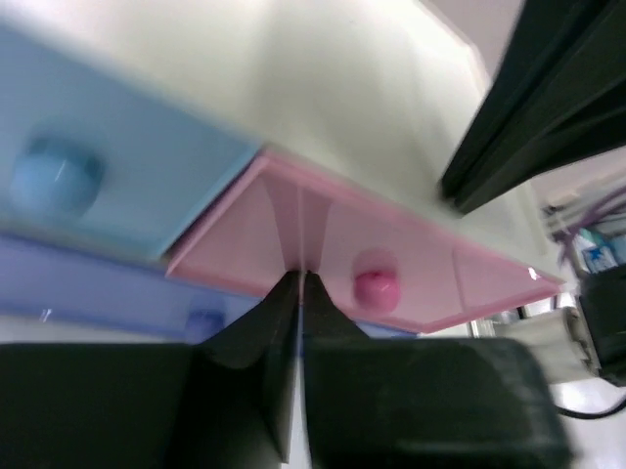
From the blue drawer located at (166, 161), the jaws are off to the right as seen in the photo.
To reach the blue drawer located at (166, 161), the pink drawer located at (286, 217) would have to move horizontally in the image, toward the left.
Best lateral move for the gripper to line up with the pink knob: right.
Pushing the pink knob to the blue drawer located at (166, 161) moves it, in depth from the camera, closer
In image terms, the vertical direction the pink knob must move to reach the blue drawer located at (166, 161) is up.
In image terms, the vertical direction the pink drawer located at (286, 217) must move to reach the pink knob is down.
